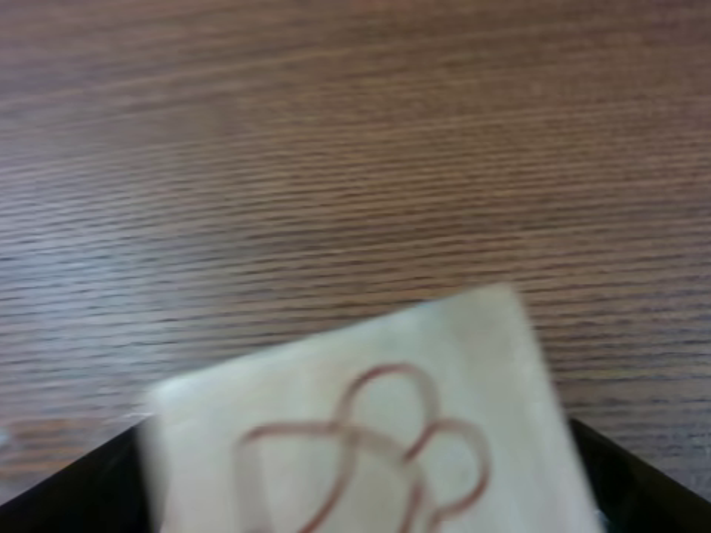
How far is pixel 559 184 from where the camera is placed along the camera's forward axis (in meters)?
0.13

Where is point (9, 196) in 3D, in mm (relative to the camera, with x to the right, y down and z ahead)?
(-103, -21, 144)

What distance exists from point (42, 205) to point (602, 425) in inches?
6.52

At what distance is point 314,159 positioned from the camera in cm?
13.7

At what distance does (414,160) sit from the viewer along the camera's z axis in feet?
0.44

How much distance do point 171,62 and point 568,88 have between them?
0.12 m

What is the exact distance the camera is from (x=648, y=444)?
0.12m

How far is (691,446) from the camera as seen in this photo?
0.11 meters

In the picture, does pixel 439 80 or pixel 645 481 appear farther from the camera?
pixel 439 80

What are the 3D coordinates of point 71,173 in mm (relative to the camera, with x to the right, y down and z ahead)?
(-84, -28, 144)

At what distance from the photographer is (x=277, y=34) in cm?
14.6

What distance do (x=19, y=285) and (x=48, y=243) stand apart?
14 mm

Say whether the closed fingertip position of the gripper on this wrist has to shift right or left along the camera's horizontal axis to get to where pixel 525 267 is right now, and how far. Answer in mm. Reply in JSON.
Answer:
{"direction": "right", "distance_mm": 43}

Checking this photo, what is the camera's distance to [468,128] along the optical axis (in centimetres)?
13.5

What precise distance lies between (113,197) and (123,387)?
0.05m

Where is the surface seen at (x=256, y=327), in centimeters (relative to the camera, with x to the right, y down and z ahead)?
(-2.6, 1.6, 12.9)

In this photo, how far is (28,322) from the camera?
136mm

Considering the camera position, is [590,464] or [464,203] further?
[464,203]

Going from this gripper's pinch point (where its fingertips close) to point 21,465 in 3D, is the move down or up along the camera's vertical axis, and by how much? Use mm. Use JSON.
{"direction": "down", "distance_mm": 18}

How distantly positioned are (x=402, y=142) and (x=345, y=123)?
0.057ft

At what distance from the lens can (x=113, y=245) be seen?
0.14m

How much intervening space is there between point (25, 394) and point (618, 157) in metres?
0.17

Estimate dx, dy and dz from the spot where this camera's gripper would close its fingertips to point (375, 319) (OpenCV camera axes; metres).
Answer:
(0.004, -0.021, 0.032)

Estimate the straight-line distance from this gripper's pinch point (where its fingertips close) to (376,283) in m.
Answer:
0.04
